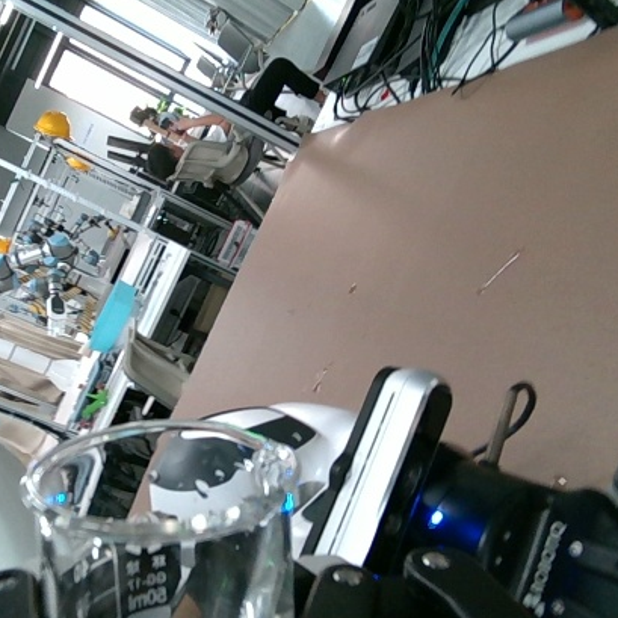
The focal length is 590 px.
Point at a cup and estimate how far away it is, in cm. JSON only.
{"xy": [154, 580], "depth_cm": 9.9}
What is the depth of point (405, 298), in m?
0.692
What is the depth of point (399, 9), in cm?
102.5
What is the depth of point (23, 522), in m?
0.400
